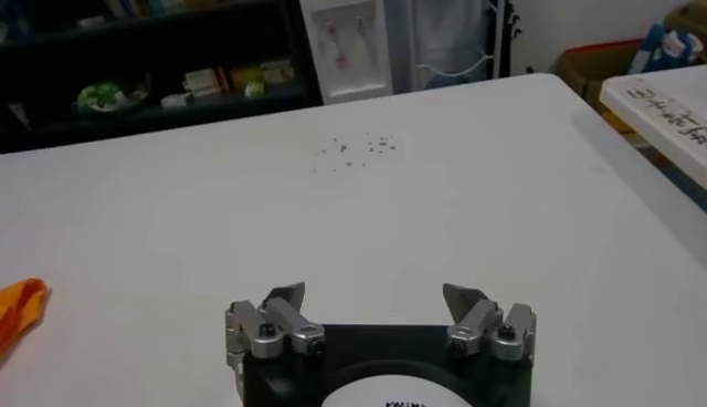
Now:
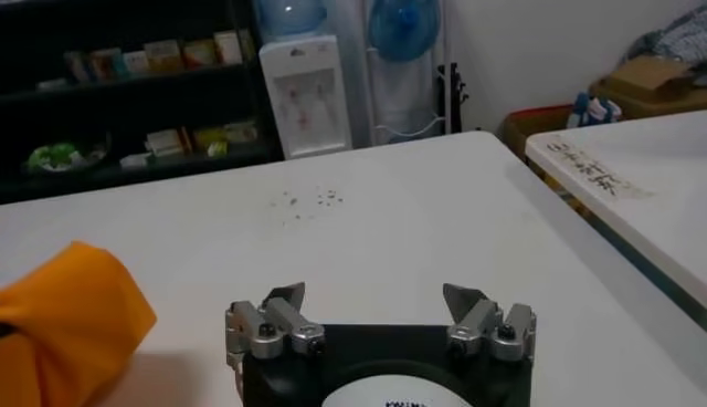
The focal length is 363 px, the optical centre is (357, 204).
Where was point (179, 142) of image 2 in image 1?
[216, 82]
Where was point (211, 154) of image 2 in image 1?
[248, 94]
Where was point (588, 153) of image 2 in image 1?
[678, 100]
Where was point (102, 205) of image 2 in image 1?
[154, 148]
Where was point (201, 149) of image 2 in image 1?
[238, 90]
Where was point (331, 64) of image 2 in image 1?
out of view
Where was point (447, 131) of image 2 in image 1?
[496, 71]
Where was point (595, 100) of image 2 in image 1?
[673, 33]
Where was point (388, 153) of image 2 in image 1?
[440, 97]
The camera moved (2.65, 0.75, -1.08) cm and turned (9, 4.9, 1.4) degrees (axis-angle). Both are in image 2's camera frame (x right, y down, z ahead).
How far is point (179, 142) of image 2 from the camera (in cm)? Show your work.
In image 1: (216, 82)
Lens distortion: small
With the camera's turn undone = (216, 82) rotated by (-9, -4.9, -1.4) degrees = (183, 143)
Shift in x = 183 - 179 = 4 px, too small to triangulate
Estimated depth ~ 175.7 cm
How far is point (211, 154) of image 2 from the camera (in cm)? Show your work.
In image 1: (248, 94)
Lens distortion: small
With the camera's turn undone = (248, 94) rotated by (-9, -4.9, -1.4) degrees = (216, 155)
Shift in x = 216 - 211 = 5 px, too small to triangulate
Estimated depth ~ 164.1 cm
